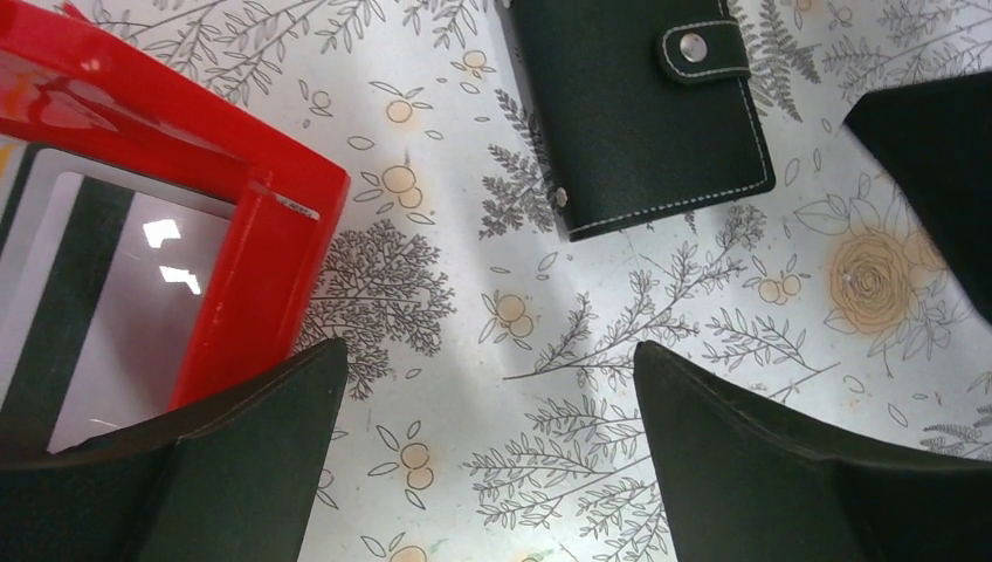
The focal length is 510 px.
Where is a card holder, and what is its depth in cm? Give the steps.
Pixel: (635, 63)
Edges: (539, 120), (748, 66)
Apparent span = sqrt((748 - 539)^2 + (120 - 66)^2) = 216 px
True span ≈ 7.7 cm
Distance from the camera = focal length * true span / apparent span = 510 * 7.7 / 216 = 18.2 cm
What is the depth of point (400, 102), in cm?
17.6
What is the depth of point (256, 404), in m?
0.094
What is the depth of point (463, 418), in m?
0.176
